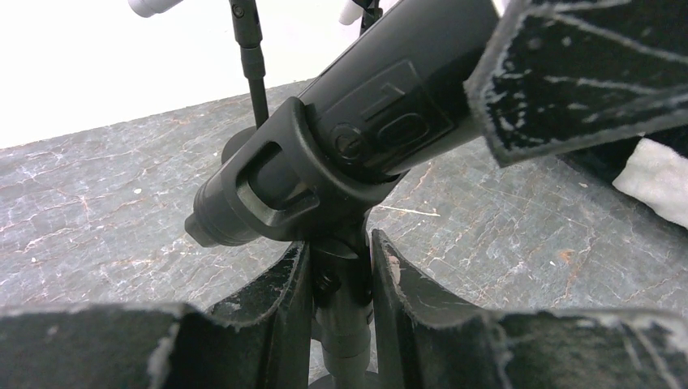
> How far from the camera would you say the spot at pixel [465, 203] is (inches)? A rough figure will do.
~16 in
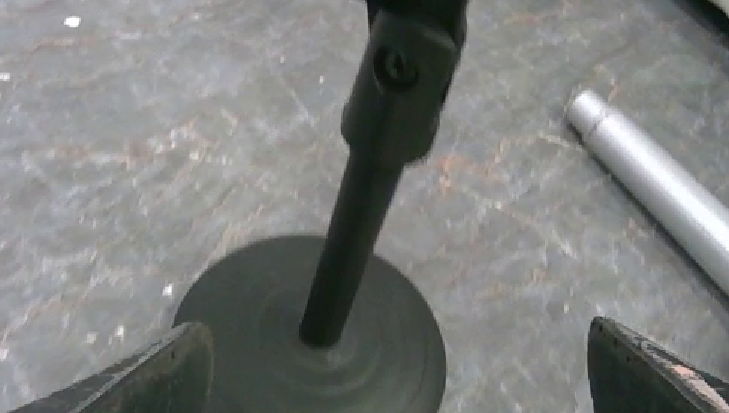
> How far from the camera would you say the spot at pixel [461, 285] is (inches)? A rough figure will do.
~12 in
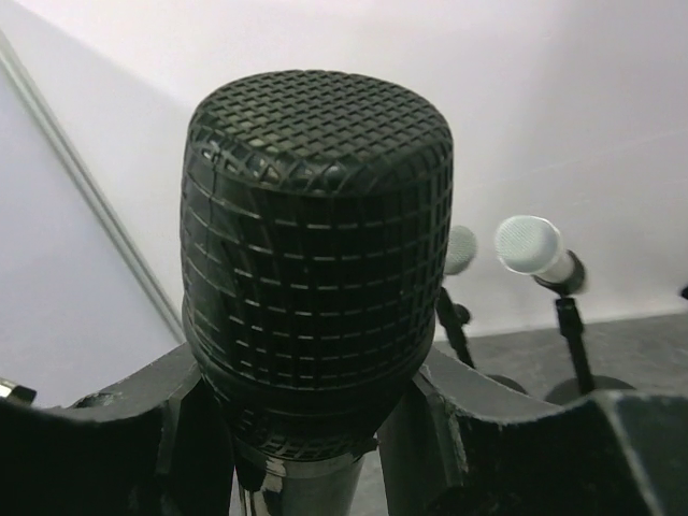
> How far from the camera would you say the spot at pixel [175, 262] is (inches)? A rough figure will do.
~37 in
